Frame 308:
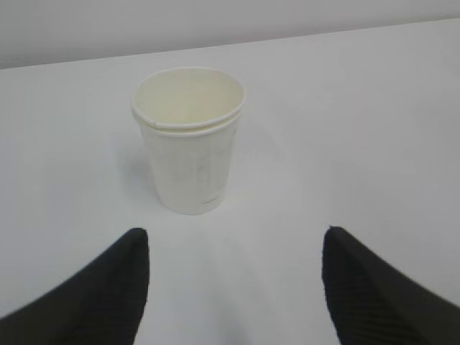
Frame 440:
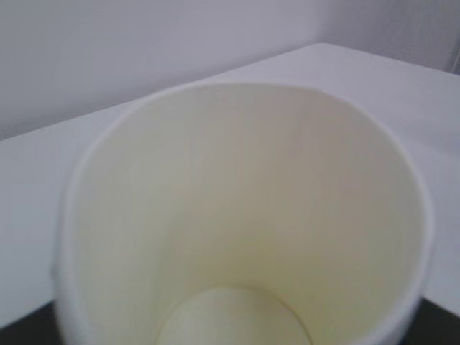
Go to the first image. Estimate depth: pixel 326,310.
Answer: 8.2 inches
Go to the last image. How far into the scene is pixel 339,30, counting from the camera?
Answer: 29.2 inches
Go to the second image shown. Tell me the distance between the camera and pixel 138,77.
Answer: 16.6 inches
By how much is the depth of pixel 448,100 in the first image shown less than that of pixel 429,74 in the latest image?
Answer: 7.1 inches
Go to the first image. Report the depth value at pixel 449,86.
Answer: 17.0 inches
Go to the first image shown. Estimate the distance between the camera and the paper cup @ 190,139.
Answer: 8.1 inches
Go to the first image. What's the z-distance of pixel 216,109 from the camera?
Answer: 9.6 inches
